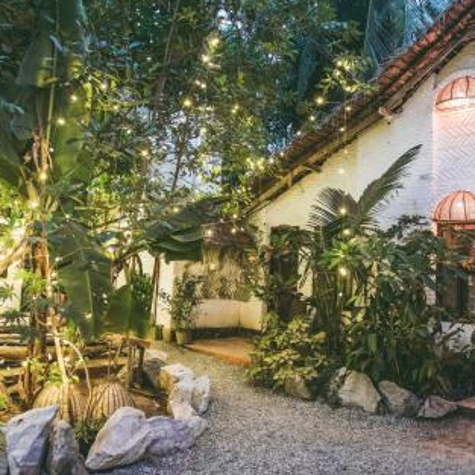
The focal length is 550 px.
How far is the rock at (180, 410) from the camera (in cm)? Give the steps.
Endpoints: (167, 410), (195, 411)
Physical size ≈ 31.9 cm
Apparent size = √((195 − 167)² + (411 − 410)²) = 28 px
Depth = focal length × physical size / apparent size = 550 × 31.9 / 28 = 626.6 cm
